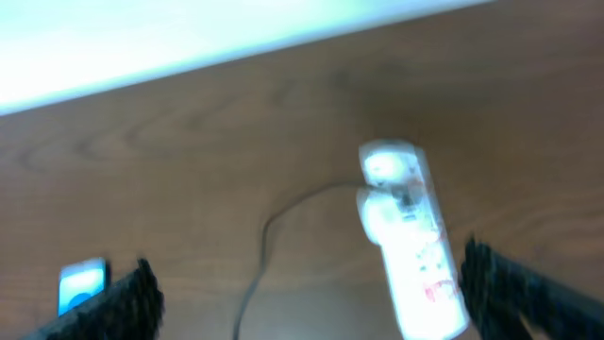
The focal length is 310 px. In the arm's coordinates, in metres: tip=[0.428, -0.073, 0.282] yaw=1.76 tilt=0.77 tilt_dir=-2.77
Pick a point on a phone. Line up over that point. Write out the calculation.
Phone: pixel (85, 275)
Spot straight below the gripper: (342, 275)
Error right in the image ≈ -0.345 m
Error up in the image ≈ -0.003 m
Image right, in the arm's axes = (cos(yaw), sin(yaw)) = (cos(1.76), sin(1.76)) = (-0.188, 0.982)
Image up, in the arm's axes = (-sin(yaw), cos(yaw)) = (-0.982, -0.188)
Move = error right × image right + error up × image up = -0.345 × (-0.188, 0.982) + (-0.003) × (-0.982, -0.188) = (0.068, -0.338) m
Target = tip + move = (0.428, -0.073) + (0.068, -0.338) = (0.496, -0.411) m
Length of the move = √(0.068² + (-0.338)²) = 0.345 m
Already lined up (within 0.02 m)? 0.345 ≥ 0.02, so no
